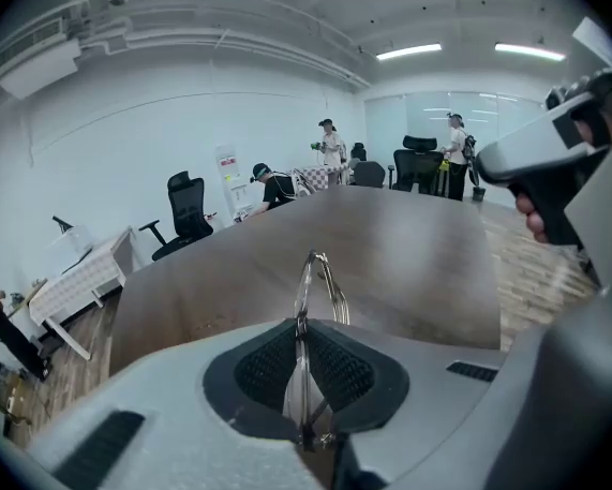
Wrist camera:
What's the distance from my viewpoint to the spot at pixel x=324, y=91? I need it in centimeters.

268.1 cm

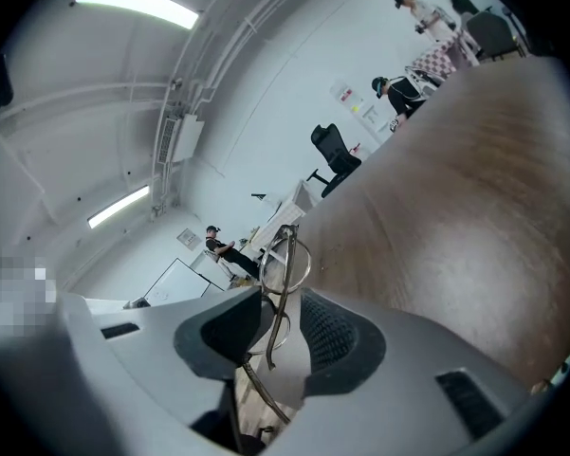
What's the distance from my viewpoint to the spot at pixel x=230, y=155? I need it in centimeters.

250.9 cm

